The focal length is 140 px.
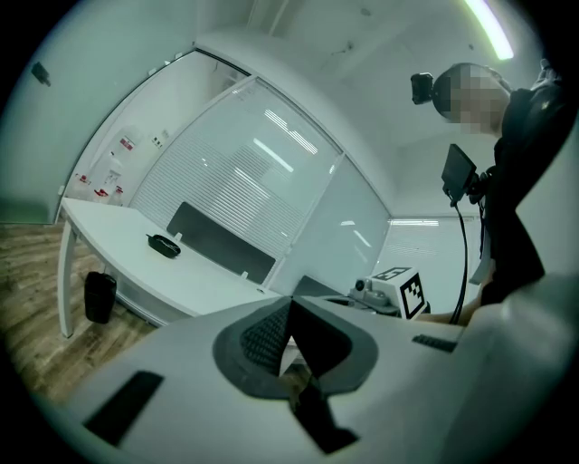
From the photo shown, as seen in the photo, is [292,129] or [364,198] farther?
[364,198]

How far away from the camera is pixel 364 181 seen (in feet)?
4.836

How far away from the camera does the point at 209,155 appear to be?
0.809m

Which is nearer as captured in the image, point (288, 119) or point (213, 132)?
point (213, 132)

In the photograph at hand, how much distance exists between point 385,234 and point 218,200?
206.3cm

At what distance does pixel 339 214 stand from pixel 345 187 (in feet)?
1.011

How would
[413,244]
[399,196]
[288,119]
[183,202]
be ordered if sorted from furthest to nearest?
[399,196] → [413,244] → [288,119] → [183,202]

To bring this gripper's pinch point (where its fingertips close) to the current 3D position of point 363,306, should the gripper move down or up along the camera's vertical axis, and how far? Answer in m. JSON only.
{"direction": "down", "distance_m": 0.048}

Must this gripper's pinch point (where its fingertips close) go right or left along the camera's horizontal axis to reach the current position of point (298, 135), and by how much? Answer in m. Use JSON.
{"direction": "right", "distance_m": 0.091}

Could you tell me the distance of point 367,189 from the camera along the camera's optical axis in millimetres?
1503

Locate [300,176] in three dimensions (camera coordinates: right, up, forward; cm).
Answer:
(10.7, 47.0, 111.2)

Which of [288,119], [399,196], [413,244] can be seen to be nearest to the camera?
[288,119]

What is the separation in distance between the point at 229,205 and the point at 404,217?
223.0 cm

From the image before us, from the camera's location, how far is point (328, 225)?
124.3cm

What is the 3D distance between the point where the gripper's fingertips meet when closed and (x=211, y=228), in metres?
0.880

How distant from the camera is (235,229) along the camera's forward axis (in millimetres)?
910

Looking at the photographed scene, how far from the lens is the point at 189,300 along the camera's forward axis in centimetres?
36.6

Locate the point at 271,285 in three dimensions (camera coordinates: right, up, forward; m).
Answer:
(-0.128, -0.426, 1.020)

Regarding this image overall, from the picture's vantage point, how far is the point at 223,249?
2.828 ft

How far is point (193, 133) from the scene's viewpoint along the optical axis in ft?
2.431

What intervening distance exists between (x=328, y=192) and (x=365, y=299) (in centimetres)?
119.8

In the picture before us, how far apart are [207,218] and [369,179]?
5.743 ft

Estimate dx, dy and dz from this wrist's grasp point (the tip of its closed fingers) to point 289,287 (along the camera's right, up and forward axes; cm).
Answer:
(0.7, -41.6, 97.8)

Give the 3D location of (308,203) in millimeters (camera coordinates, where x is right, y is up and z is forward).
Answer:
(169, 239, 1144)

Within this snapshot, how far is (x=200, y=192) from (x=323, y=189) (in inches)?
39.24

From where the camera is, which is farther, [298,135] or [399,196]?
[399,196]

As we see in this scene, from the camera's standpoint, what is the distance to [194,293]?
0.422 metres
